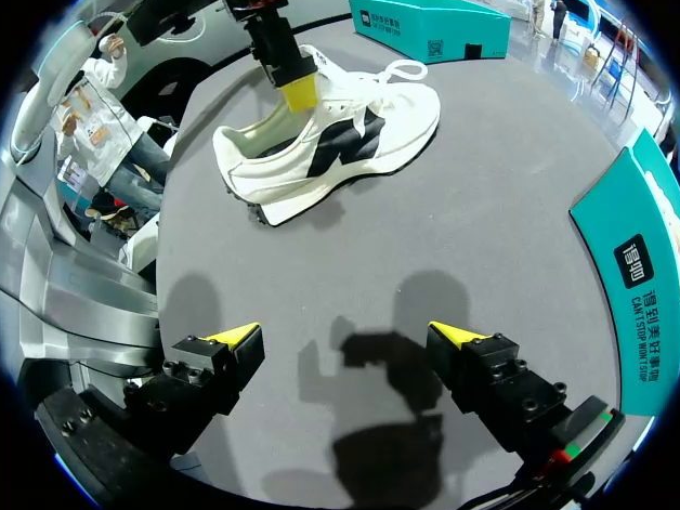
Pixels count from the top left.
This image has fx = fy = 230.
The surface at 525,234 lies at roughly 19.8cm from the camera.
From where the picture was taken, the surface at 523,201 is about 20.9cm away.
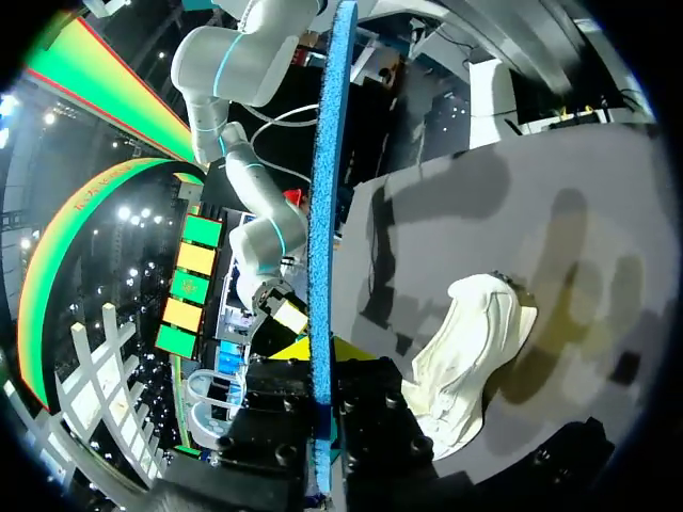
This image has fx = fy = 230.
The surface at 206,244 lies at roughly 610.6cm from the camera.
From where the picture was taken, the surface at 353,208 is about 95.5cm away.
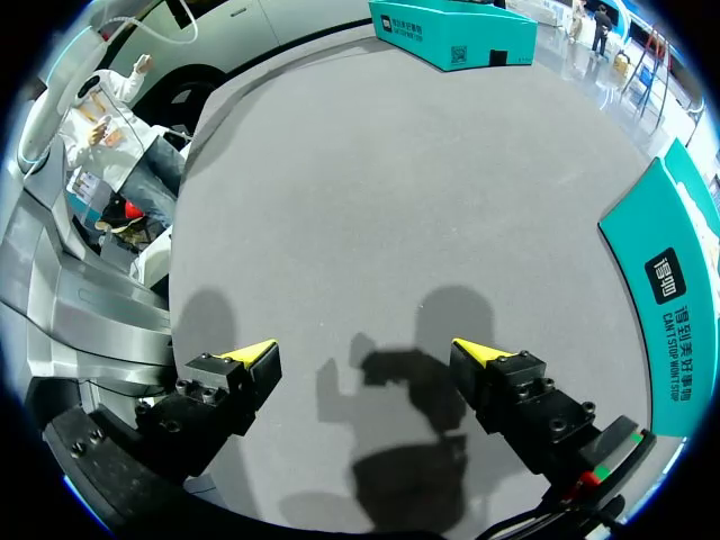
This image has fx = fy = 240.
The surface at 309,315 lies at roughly 23.6cm from the camera.
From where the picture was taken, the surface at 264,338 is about 23.7cm away.
